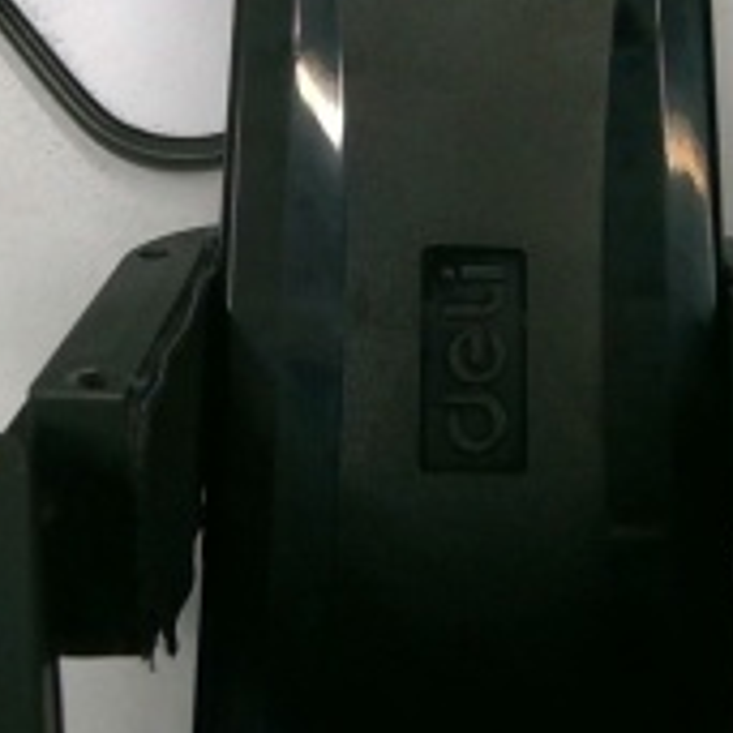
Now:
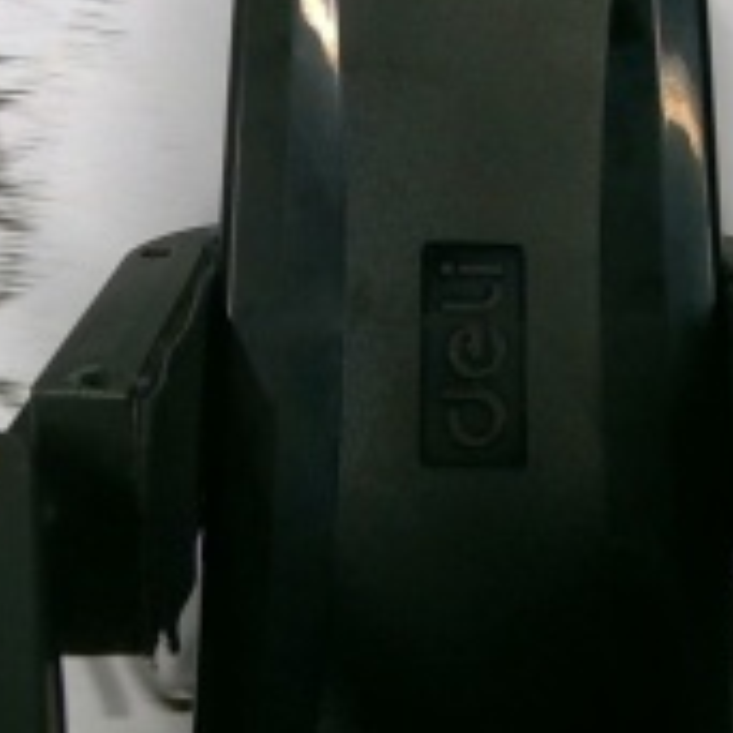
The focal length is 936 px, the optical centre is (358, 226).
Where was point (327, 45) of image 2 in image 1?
moved
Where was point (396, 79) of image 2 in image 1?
moved
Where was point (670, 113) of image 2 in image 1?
moved
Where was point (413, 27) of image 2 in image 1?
moved
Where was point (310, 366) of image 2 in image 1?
moved
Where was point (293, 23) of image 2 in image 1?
moved
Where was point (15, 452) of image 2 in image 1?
on the gripper
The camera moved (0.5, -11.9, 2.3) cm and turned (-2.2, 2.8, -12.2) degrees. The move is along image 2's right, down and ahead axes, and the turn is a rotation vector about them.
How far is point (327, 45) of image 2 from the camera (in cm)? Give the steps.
Same point in image 1: it moved, so can't triangulate
Depth by eye ≈ 8.3 cm
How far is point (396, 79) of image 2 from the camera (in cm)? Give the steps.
Same point in image 1: it moved, so can't triangulate
Depth by eye ≈ 8.2 cm
